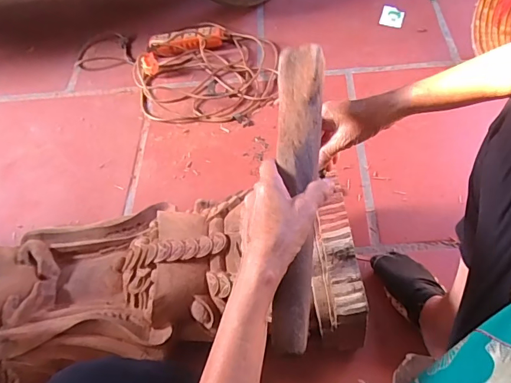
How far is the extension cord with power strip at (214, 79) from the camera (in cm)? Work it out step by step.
Opposite edges: (132, 73), (276, 73)
Actual size ≈ 37.2 cm
Apparent size = 276 - 132 = 144 px
Focal length ≈ 420 px
Distance from the camera = focal length * actual size / apparent size = 420 * 37.2 / 144 = 108.5 cm
